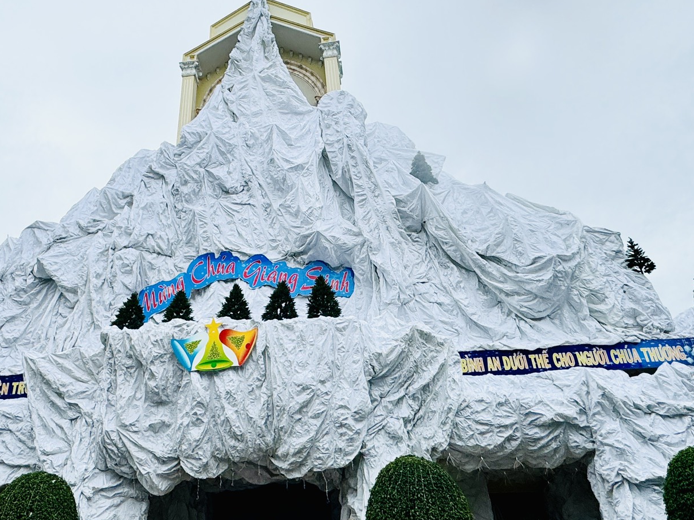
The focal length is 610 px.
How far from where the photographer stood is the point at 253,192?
1894 centimetres

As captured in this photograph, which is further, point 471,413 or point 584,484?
point 584,484

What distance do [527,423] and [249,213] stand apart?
9540 millimetres

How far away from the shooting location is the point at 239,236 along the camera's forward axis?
17.9 meters

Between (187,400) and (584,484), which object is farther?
(584,484)

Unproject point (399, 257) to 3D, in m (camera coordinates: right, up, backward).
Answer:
(1.32, 0.17, -17.30)

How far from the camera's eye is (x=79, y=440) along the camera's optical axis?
1297cm

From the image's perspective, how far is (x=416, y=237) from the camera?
1797 cm

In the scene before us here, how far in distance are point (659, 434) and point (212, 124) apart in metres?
15.0

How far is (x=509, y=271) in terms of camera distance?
17016 mm

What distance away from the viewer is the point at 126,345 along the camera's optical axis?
1284 centimetres

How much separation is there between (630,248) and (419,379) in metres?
10.5

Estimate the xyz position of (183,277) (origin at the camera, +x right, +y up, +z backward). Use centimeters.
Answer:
(-494, -44, -1773)

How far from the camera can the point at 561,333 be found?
1676 cm

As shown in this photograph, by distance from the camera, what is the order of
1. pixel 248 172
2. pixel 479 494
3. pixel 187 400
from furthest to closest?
pixel 248 172 > pixel 479 494 > pixel 187 400

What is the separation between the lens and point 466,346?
53.5ft

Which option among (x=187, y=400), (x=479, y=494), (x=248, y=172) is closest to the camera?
(x=187, y=400)

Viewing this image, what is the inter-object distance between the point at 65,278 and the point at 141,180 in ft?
13.4

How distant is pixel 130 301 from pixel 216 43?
50.5ft

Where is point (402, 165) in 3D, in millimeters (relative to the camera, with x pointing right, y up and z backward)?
(1664, 3189, -19860)

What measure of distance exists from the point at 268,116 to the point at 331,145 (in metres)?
3.23

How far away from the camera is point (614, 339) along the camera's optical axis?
1590cm

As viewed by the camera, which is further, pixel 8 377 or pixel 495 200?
pixel 495 200
